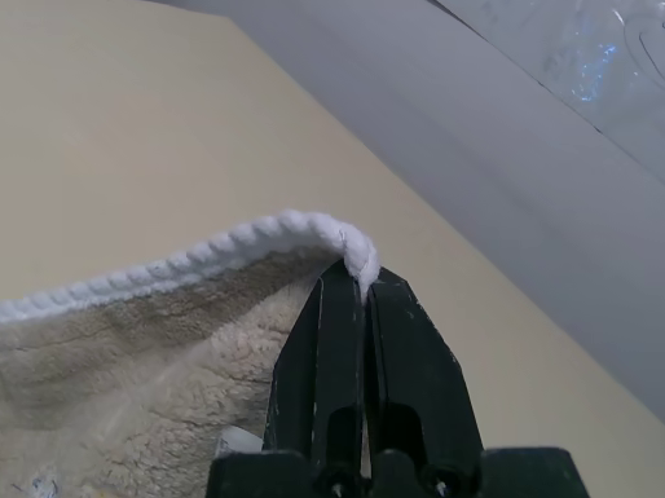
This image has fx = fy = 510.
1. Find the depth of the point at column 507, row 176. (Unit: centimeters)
Approximately 116.5 cm.
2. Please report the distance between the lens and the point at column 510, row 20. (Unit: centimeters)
About 107.6 cm.
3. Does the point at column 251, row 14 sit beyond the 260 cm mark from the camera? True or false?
false
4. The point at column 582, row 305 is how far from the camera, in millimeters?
Around 1178 mm.
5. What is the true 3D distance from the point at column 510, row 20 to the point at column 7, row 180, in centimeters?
It comes to 102.8 cm.
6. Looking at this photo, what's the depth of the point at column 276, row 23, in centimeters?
Estimated at 131.0 cm.
